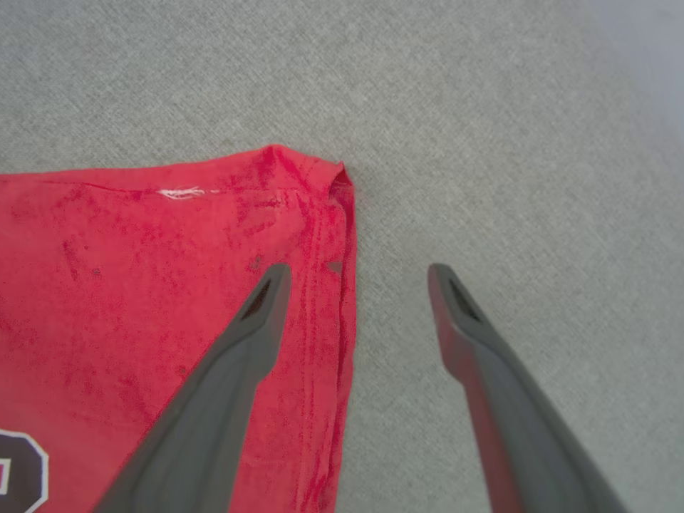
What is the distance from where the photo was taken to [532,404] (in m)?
0.063

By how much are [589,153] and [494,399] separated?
0.640 feet

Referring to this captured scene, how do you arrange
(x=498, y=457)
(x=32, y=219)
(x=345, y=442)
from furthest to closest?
(x=345, y=442), (x=32, y=219), (x=498, y=457)

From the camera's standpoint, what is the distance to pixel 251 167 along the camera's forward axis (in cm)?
16.4

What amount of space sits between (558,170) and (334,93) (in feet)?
0.436

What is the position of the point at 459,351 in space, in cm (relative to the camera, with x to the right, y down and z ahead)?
(2.8, 2.2, 8.1)

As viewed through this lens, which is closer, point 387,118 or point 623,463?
point 387,118

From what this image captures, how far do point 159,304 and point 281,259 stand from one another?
0.060 meters

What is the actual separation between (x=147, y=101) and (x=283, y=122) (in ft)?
0.204

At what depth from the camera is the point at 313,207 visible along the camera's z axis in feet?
0.544

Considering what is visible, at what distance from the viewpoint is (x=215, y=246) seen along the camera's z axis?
0.537ft

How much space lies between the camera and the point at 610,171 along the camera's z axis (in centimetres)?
19.9

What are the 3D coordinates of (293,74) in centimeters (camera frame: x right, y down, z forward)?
(-2.4, -8.8, 16.8)

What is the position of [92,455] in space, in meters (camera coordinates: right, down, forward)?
(-0.119, 0.095, 0.165)

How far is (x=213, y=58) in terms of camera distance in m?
0.163

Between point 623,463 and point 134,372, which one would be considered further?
point 623,463

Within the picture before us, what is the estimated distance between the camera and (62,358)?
0.528ft

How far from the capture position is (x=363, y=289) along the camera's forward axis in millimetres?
179

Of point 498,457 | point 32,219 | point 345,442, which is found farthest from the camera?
point 345,442

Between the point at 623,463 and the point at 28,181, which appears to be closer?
the point at 28,181

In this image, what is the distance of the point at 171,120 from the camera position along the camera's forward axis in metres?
0.162

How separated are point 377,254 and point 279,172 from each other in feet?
0.206

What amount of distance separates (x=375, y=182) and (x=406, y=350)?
3.55 inches
